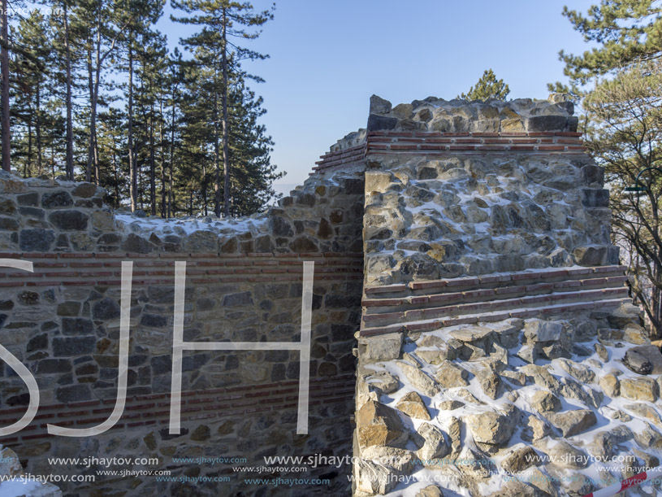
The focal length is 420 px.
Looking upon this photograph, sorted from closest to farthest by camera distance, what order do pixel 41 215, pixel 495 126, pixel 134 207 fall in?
pixel 41 215 < pixel 495 126 < pixel 134 207

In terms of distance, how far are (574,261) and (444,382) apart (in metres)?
1.91

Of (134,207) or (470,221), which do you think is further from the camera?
(134,207)

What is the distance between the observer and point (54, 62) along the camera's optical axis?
572 inches

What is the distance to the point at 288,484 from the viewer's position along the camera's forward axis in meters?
4.51

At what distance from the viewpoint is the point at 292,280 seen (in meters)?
4.50

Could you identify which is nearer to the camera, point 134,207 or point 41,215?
point 41,215

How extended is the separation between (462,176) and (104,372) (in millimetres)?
3902

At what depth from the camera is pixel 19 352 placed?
12.0 feet

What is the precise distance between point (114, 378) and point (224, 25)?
14.8 metres

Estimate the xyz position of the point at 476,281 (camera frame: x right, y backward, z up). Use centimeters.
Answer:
(118, -347, -26)

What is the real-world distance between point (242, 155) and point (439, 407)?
61.1 ft

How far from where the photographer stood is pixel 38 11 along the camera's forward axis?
528 inches

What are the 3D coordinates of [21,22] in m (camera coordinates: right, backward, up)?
(-9.95, -13.23, 7.26)

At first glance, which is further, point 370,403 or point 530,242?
point 530,242

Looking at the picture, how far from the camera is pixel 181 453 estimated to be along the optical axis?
411 cm

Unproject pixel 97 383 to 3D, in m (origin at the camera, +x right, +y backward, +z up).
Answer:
(-2.18, -3.88, -1.26)

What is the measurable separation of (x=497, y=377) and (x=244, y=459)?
2813mm

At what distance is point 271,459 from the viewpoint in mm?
4446

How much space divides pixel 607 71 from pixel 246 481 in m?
11.6

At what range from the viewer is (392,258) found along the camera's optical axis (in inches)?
137

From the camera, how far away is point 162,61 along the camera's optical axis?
1662 centimetres

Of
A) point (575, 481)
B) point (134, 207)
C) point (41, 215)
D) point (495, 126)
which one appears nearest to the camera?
point (575, 481)
